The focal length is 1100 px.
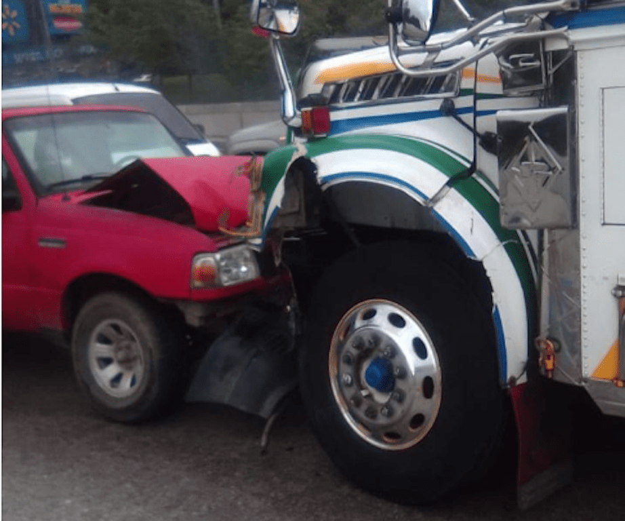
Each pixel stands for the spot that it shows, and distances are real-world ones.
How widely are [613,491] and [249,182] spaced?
2150mm

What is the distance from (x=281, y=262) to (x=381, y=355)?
0.96 metres

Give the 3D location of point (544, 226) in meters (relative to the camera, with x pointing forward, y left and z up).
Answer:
(3.87, -0.82, 0.12)

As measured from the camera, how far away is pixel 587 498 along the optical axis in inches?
184

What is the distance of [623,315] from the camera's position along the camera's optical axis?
12.4 ft

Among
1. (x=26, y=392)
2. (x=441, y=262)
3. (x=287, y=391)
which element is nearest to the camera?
(x=441, y=262)

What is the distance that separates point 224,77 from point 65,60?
1.24 m

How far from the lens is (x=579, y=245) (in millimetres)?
3865

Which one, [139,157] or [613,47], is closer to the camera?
[613,47]

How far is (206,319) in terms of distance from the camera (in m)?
5.60

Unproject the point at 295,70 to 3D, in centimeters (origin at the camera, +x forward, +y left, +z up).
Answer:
(561, 8, 97)

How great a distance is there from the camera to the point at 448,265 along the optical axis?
14.6ft

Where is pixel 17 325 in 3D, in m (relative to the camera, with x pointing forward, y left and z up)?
(6.46, 1.73, -0.38)

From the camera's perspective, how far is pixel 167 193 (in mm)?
5871

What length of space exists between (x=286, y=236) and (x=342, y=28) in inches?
42.6

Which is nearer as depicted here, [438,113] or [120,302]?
[438,113]

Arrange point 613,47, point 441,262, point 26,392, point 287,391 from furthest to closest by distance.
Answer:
point 26,392 > point 287,391 > point 441,262 > point 613,47

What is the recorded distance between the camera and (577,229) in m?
3.86

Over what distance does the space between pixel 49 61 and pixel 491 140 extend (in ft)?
14.7

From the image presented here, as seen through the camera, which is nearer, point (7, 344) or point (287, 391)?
point (287, 391)

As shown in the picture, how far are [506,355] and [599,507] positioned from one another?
96cm

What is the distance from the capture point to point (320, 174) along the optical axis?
183 inches

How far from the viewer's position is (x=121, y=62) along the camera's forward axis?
891 cm
